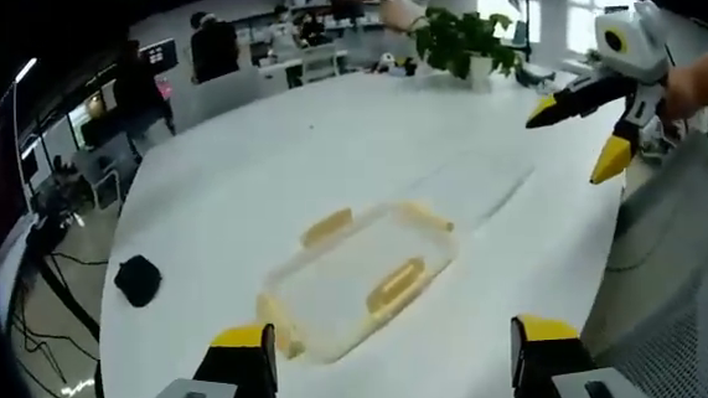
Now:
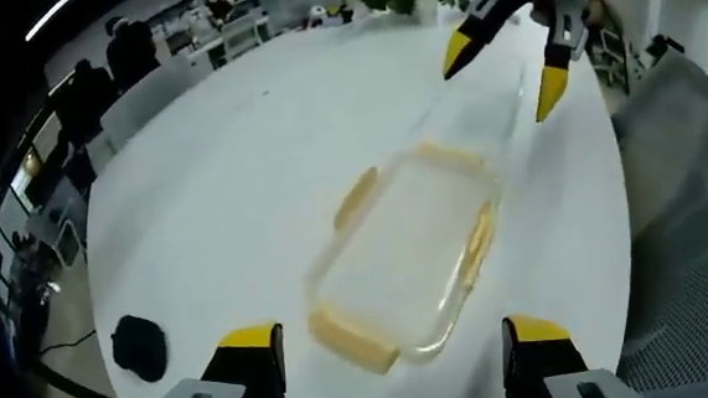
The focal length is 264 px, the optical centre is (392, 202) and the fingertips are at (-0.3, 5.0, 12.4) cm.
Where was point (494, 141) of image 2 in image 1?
[470, 216]
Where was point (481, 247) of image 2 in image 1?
[402, 293]
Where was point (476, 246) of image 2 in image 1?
[394, 290]
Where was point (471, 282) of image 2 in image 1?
[385, 318]
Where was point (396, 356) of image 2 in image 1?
[301, 351]
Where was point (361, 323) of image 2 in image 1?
[290, 318]
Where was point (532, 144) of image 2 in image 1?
[509, 225]
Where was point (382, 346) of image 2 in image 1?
[293, 337]
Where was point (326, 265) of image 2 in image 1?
[289, 270]
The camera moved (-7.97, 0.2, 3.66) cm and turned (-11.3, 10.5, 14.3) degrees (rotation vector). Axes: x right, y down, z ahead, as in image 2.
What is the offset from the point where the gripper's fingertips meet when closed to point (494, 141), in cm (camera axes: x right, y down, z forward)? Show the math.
In image 1: (470, 216)
Lens distortion: small
Corrected for the turn = (470, 216) rotated by (11.3, -10.5, -14.3) degrees = (415, 151)
Shift in x = 415 - 494 = -79 px
Pixels from centre = 415 - 392 = 23 px
Depth = (focal length * move right - pixels from centre * move ahead) / shift = (264 * (-7.97) - 23 * 3.66) / (-79) = (-2104.08 - 84.18) / (-79) = -2188.26 / (-79) = 27.7 cm
Right of the camera: about 11.5 cm
Down from the camera: about -6.8 cm
Offset = (right, down, depth) - fingertips = (11.5, -6.8, 27.7) - (-0.3, 5.0, 12.4) = (11.8, -11.8, 15.3) cm
Between the fingers? no
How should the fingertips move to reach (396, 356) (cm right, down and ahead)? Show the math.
In image 1: (301, 351)
Lens distortion: too large to triangulate
Depth: about 14.4 cm
Right of the camera: about 0.2 cm
Down from the camera: about 9.6 cm
Offset = (right, down, depth) - fingertips = (0.2, 9.6, 14.4) - (-0.3, 5.0, 12.4) = (0.5, 4.6, 2.0) cm
Between the fingers? no
